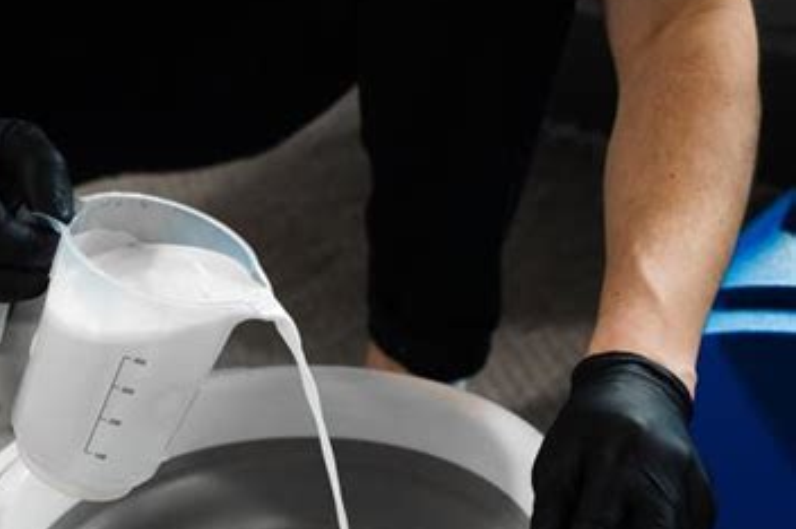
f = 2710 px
- Camera distance of the surface at (x=152, y=100)? Reply in plain English.
- Close to 162cm.
- How far is the surface at (x=342, y=252) from where the picture was taken? Reply in plain English.
- Its depth is about 213cm.
- Tell me how far it is between the black glove at (x=618, y=487) and the white measuring jug at (x=130, y=340). Reply in plain English.
- ~24cm
- How far away from the viewer does the white measuring jug sit? Reply in plain English.
- Around 129cm.
- From the camera, how far is the black glove at (x=618, y=487)? Reply in plain English.
- 130cm from the camera.
- Straight-line distance, the surface at (x=152, y=100) to the surface at (x=227, y=28)? Reply in plain English.
- Looks like 6cm.
- Looking at this photo, what's the depth of the surface at (x=286, y=471)? Reply in plain English.
- Approximately 151cm.
- Distance of the surface at (x=227, y=28) from camera < 100cm?
- no
